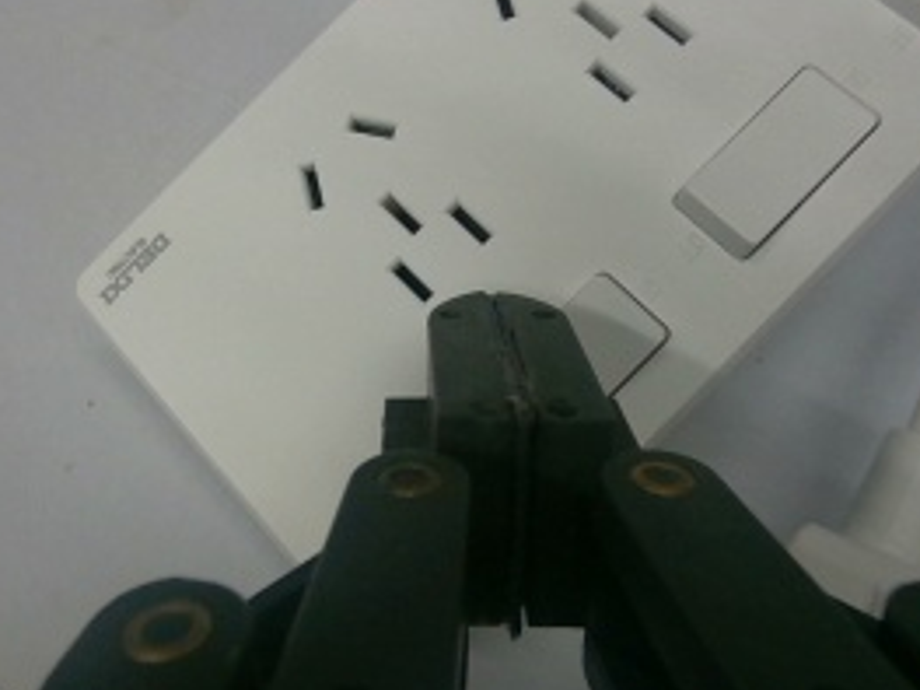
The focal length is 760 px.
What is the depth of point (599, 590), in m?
0.074
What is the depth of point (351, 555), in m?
0.062
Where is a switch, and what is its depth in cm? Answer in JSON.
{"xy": [809, 127], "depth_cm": 11.3}
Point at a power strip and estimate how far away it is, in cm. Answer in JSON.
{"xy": [641, 85], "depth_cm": 11.9}
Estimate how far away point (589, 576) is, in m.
0.076
